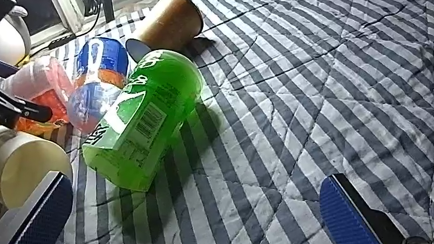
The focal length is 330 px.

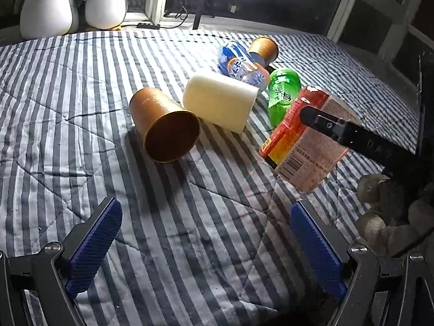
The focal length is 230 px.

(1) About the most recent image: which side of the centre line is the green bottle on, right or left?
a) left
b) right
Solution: b)
